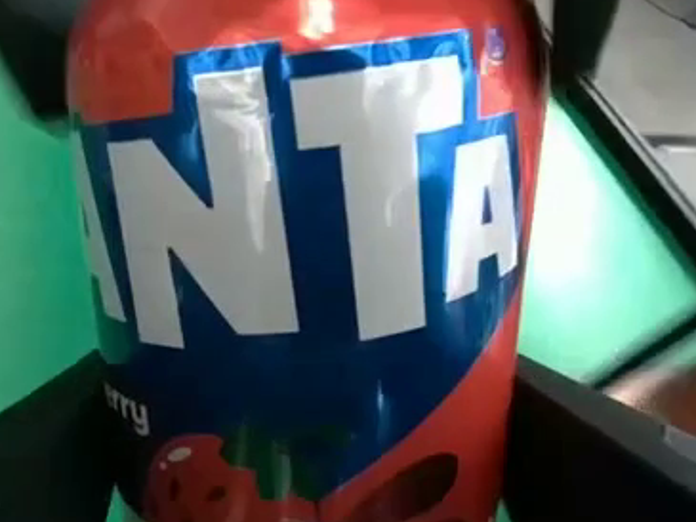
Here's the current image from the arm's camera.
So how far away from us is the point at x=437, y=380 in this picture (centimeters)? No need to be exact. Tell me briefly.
About 7 centimeters.

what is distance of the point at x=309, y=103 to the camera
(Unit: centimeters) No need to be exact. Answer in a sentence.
It's about 6 centimeters away.

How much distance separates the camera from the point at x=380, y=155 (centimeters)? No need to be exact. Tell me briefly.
Looks like 7 centimeters.

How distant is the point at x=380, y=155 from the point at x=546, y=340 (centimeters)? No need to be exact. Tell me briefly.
About 36 centimeters.

